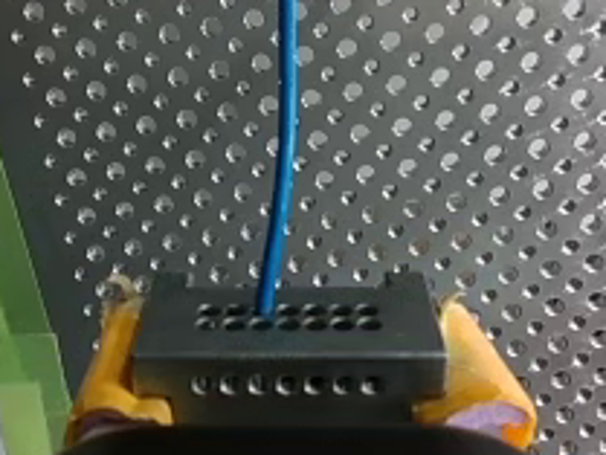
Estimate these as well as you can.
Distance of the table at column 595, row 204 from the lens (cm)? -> Approx. 41.5 cm
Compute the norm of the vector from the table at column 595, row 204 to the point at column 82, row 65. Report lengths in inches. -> Approx. 9.8 in
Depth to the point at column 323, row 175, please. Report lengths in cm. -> Approx. 42.1 cm
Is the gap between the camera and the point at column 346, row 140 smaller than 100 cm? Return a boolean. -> True
